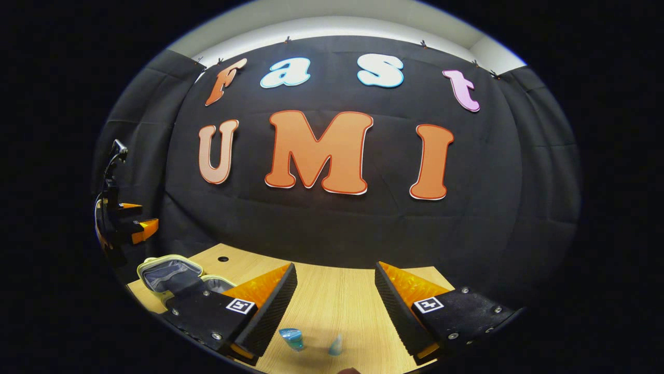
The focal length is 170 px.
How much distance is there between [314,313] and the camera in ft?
1.262

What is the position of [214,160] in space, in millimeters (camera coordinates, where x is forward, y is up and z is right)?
(604, 163, -545)

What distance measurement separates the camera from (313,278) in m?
0.582

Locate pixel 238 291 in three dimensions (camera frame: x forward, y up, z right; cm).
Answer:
(8.4, -8.1, -6.9)

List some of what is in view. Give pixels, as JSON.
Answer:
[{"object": "suitcase", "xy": [171, 275]}]

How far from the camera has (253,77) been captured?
553mm

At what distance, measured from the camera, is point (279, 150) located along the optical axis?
56.1 centimetres

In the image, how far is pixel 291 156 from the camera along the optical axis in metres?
0.561

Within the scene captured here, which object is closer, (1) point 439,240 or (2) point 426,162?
(2) point 426,162

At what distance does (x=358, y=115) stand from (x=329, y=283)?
0.706 metres

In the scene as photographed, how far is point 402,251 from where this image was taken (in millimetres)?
609

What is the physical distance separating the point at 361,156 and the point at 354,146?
0.045 meters

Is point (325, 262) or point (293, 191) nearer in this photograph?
point (293, 191)

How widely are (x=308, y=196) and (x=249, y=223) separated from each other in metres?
0.313

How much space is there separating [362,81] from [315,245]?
764mm

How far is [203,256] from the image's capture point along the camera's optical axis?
557 millimetres

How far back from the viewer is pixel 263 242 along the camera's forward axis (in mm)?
666

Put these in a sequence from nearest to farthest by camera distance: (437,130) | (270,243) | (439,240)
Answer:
(437,130) → (439,240) → (270,243)
